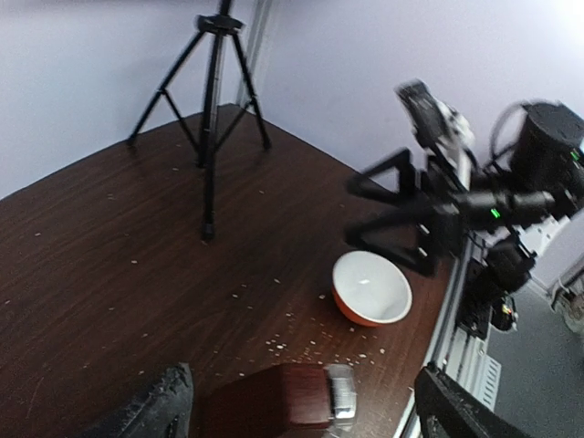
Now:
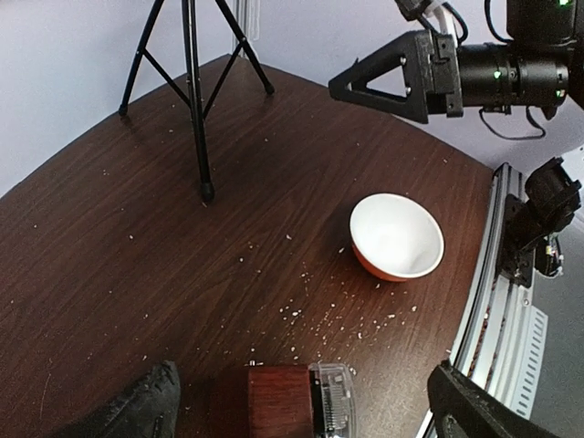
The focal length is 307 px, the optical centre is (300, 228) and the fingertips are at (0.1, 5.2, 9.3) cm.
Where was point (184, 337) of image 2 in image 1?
[180, 357]
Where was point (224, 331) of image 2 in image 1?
[217, 356]
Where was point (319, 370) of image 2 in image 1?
[330, 370]
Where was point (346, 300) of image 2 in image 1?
[324, 339]
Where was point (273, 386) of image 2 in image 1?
[300, 376]
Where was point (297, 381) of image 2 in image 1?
[316, 373]
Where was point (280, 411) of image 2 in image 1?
[306, 394]
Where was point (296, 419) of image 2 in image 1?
[317, 400]
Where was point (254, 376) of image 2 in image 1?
[285, 368]
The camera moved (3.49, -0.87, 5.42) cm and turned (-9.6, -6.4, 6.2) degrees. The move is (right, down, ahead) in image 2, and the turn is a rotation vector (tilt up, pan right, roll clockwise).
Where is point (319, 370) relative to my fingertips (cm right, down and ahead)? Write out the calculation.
Same point in image 1: (330, 370)
Lens distortion: significant, but it mostly cancels in the depth
Without the rotation = (330, 370) rotated by (9.6, 6.4, -6.2) degrees = (374, 308)
Parallax in y = 308 - 370 = -62 px
Pixels from centre = 308 - 228 = 80 px
Depth = (focal length * move down - pixels from centre * move ahead) / parallax = (307 * (-0.87) - 80 * 5.42) / (-62) = (-267.09 - 433.6) / (-62) = -700.69 / (-62) = 11.3 cm
Right of the camera: about 0.8 cm
Down from the camera: about 5.7 cm
Offset = (right, down, depth) - fingertips = (0.8, 5.7, 11.3) - (0.1, 5.2, 9.3) = (0.7, 0.5, 2.0) cm
Is that point where the fingertips would close? no
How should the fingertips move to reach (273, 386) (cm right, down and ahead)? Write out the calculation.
Same point in image 1: (300, 376)
Lens distortion: significant, but it mostly cancels in the depth
Without the rotation = (300, 376) rotated by (9.6, 6.4, -6.2) degrees = (346, 315)
Parallax in x = 346 - 273 = 73 px
Pixels from centre = 346 - 300 = 46 px
Depth = (focal length * move right - pixels from centre * move ahead) / parallax = (307 * 3.49 - 46 * 5.42) / 73 = (1071.43 - 249.32) / 73 = 822.11 / 73 = 11.3 cm
Right of the camera: about -1.1 cm
Down from the camera: about 6.5 cm
Offset = (right, down, depth) - fingertips = (-1.1, 6.5, 11.3) - (0.1, 5.2, 9.3) = (-1.2, 1.3, 2.0) cm
Is that point where the fingertips would close? maybe
